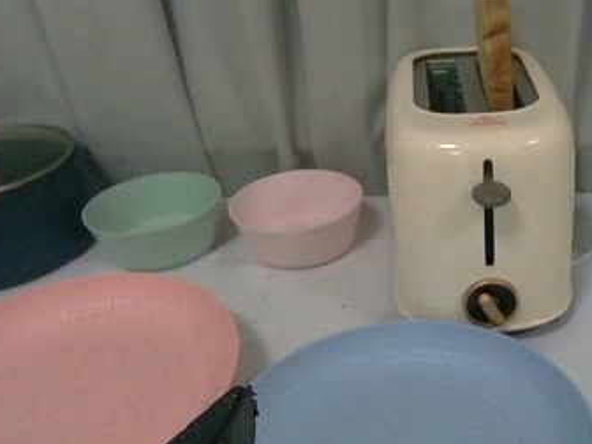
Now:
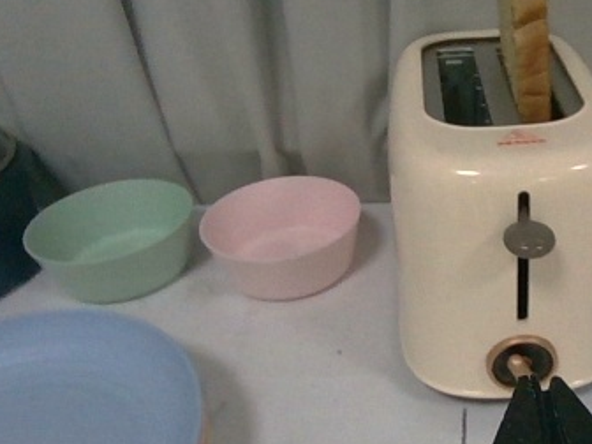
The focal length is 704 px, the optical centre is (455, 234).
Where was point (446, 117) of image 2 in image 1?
[431, 108]
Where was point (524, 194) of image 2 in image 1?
[488, 161]
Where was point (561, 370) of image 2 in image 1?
[522, 309]
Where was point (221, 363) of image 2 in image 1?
[247, 314]
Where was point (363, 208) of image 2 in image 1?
[365, 198]
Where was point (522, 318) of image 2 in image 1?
[489, 263]
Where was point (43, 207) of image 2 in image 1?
[96, 192]
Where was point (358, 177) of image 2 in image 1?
[360, 171]
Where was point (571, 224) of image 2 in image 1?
[527, 187]
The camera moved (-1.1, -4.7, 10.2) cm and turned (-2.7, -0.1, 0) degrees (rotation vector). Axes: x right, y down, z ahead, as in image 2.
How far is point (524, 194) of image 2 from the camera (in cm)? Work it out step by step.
Match in image 1: (488, 161)
Lens distortion: small
With the camera's turn undone = (488, 161) rotated by (2.7, 0.1, 0) degrees = (489, 127)
Parallax in y = 127 - 194 = -67 px
Pixels from centre = 127 - 234 = -107 px
Depth = (focal length * move down - pixels from centre * move ahead) / parallax = (704 * (-4.7) - (-107) * 10.2) / (-67) = (-3308.8 - (-1091.4)) / (-67) = -2217.4 / (-67) = 33.1 cm
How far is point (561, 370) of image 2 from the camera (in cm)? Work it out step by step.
Match in image 1: (522, 309)
Lens distortion: small
With the camera's turn undone = (522, 309) rotated by (2.7, 0.1, 0) degrees = (523, 276)
Parallax in y = 276 - 370 = -94 px
Pixels from centre = 276 - 234 = 42 px
Depth = (focal length * move down - pixels from centre * move ahead) / parallax = (704 * (-4.7) - 42 * 10.2) / (-94) = (-3308.8 - 428.4) / (-94) = -3737.2 / (-94) = 39.8 cm
